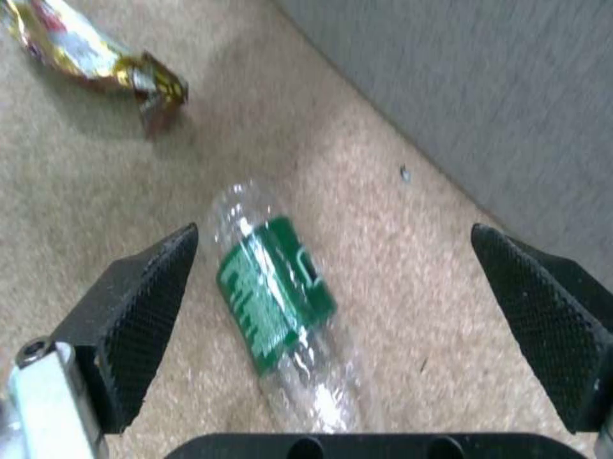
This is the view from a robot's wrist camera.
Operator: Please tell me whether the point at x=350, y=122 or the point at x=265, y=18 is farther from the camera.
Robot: The point at x=265, y=18.
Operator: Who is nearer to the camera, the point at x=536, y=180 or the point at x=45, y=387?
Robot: The point at x=45, y=387.
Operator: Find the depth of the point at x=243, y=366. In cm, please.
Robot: 21.0 cm.
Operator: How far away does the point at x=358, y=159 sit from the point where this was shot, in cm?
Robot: 28.2 cm.
